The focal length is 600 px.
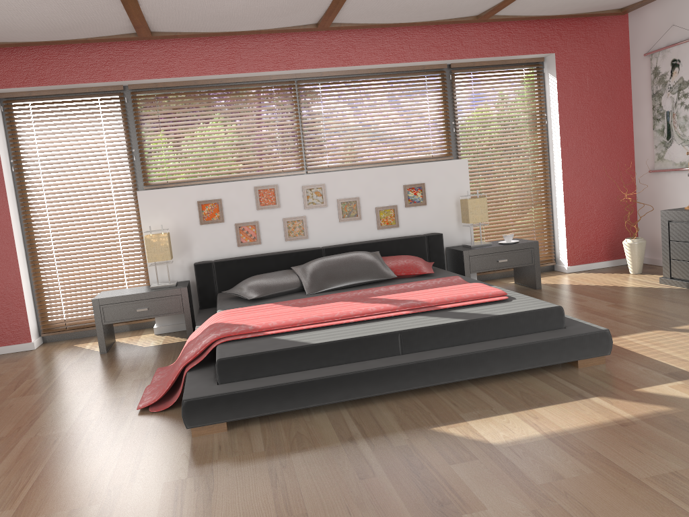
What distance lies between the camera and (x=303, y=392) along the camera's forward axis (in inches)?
110

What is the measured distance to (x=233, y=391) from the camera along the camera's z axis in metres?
2.74

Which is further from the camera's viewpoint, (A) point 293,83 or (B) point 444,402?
(A) point 293,83

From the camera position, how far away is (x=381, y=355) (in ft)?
9.90

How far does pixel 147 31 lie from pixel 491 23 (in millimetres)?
3026

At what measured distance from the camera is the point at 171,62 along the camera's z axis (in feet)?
16.2

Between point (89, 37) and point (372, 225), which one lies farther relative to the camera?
point (372, 225)

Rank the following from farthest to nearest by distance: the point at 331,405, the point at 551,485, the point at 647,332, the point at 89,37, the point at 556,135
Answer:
the point at 556,135
the point at 89,37
the point at 647,332
the point at 331,405
the point at 551,485

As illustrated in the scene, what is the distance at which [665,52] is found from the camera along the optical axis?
17.4ft

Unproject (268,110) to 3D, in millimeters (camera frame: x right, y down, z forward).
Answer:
(-687, -1334, 5364)

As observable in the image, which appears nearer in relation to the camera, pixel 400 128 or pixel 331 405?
pixel 331 405

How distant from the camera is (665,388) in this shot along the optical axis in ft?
8.94

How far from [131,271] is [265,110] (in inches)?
72.9

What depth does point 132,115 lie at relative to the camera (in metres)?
5.11

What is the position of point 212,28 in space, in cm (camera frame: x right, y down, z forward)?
(-100, -175, 453)

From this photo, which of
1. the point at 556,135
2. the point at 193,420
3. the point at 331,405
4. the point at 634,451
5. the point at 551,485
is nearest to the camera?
the point at 551,485

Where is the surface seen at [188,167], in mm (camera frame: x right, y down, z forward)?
(-1363, -798, 5219)

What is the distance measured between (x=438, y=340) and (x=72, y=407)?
2062mm

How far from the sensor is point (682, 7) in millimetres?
5089

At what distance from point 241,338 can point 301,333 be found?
32cm

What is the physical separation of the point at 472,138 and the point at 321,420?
3748 millimetres

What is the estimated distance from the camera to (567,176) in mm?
5770

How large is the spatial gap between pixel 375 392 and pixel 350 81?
11.2ft
